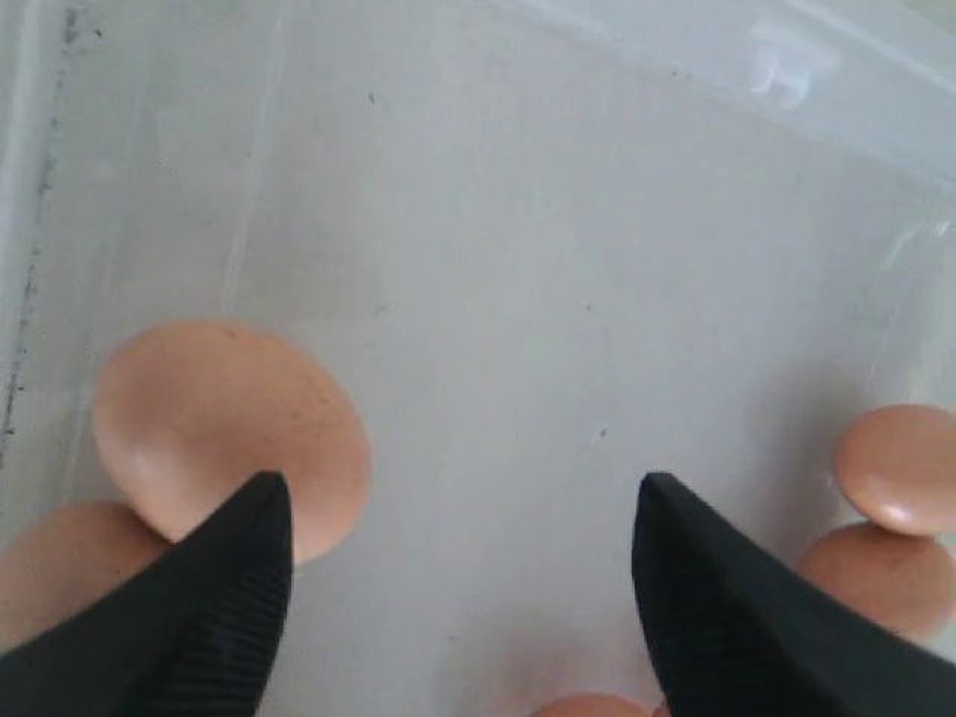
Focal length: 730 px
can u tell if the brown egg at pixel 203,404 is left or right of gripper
Confirmed: left.
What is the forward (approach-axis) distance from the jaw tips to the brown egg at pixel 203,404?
1.5cm more.
